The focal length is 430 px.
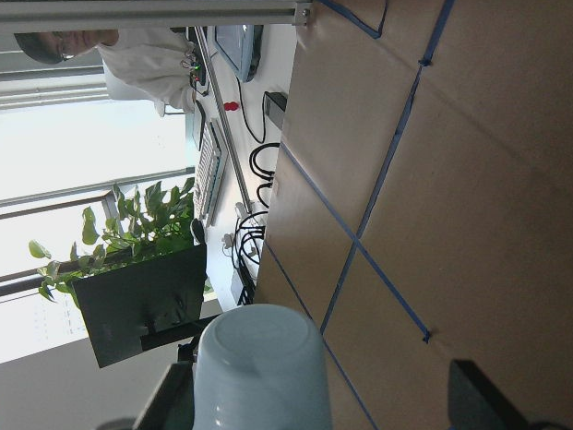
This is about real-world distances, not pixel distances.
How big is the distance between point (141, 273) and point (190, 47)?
657 millimetres

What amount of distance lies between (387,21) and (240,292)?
97.4cm

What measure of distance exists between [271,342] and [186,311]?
3.648 ft

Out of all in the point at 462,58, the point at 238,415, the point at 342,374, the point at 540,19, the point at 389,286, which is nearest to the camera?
the point at 238,415

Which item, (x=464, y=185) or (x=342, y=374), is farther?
(x=342, y=374)

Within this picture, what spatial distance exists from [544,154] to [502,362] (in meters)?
0.202

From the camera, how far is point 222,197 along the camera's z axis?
1.328m

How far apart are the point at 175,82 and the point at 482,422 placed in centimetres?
169.9

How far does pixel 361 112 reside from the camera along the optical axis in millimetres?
516

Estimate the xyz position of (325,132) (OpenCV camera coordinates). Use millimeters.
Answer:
(54, -115, 596)

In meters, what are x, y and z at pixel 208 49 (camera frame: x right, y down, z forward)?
(-0.207, -0.442, 1.148)

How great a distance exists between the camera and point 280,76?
0.830m

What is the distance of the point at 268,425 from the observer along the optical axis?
16.9cm

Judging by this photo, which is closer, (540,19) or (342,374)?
(540,19)

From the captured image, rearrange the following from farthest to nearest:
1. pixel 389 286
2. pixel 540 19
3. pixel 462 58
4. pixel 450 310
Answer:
pixel 389 286 > pixel 450 310 > pixel 462 58 > pixel 540 19

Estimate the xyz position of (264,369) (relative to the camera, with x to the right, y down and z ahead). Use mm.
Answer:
(-9, 61, 170)

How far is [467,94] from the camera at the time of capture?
37.9 cm

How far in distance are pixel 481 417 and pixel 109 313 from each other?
1.095 meters

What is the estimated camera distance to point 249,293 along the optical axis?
123.6 centimetres

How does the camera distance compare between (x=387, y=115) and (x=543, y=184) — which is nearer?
(x=543, y=184)

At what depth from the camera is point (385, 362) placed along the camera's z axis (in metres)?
0.587

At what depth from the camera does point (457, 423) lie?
137 millimetres

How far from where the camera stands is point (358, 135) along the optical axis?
0.532 metres
